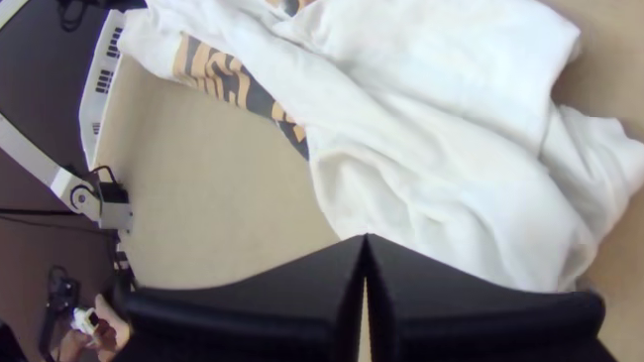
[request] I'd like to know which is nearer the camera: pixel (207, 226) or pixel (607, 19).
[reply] pixel (607, 19)
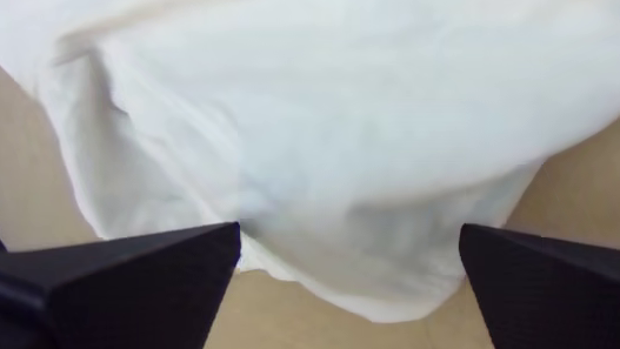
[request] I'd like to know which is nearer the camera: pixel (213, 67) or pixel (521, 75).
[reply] pixel (521, 75)
